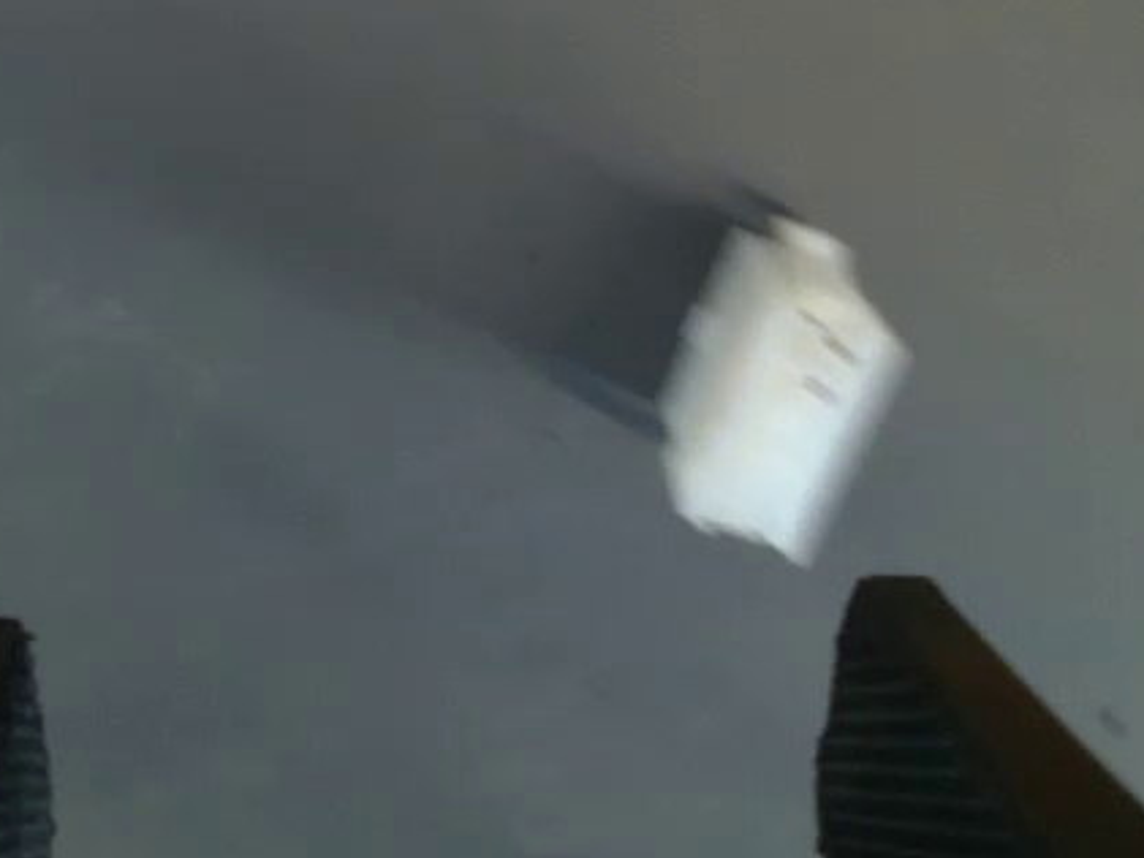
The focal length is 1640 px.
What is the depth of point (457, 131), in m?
0.177
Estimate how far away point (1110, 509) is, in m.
0.188
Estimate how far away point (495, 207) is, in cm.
18.0
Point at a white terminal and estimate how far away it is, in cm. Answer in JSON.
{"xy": [789, 367], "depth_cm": 16.0}
